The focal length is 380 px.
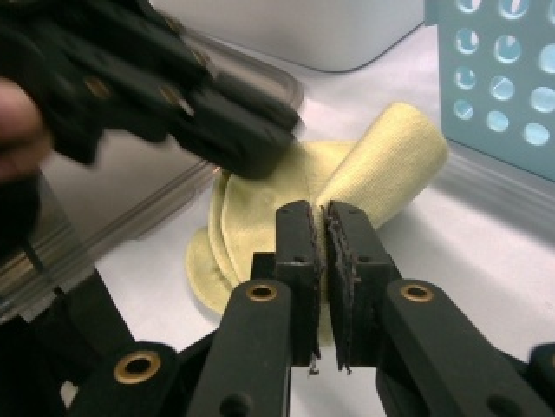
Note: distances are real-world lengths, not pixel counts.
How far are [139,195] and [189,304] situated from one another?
3.26 inches

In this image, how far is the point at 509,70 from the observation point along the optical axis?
0.129 meters

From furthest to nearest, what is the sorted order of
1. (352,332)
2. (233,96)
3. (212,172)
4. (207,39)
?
(207,39) > (212,172) > (233,96) > (352,332)

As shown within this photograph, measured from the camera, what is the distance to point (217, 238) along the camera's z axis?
0.431 feet

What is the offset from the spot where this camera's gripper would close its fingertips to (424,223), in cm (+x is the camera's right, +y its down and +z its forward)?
(4.9, 0.0, 4.1)

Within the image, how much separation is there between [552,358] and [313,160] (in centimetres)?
10.9

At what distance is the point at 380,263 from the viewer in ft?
0.234

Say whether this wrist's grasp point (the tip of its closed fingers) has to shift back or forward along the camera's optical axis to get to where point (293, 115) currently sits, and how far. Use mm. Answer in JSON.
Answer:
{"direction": "forward", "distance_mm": 37}

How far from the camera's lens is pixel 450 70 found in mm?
150

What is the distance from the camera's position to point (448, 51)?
0.144 m

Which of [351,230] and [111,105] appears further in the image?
[111,105]

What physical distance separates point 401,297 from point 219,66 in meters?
0.262

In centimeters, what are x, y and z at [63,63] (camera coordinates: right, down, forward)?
(-6.7, -4.5, 11.8)

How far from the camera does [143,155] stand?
0.795 feet

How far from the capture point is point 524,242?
0.135 metres

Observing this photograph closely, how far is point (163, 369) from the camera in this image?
0.175 feet

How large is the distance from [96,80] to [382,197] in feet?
0.318

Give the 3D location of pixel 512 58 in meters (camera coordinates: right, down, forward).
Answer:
(0.080, -0.051, 0.126)

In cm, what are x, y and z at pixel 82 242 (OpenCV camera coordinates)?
(-10.4, 1.8, 20.3)

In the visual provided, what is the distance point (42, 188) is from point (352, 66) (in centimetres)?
21.9

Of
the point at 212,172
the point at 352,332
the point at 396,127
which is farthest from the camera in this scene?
the point at 212,172

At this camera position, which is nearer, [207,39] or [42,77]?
[42,77]

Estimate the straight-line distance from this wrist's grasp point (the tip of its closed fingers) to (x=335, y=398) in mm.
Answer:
56

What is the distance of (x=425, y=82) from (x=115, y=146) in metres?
0.203

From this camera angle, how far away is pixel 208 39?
32.9cm

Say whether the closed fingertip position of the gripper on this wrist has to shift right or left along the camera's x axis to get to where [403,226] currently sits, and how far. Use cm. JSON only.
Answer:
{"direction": "right", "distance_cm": 4.1}
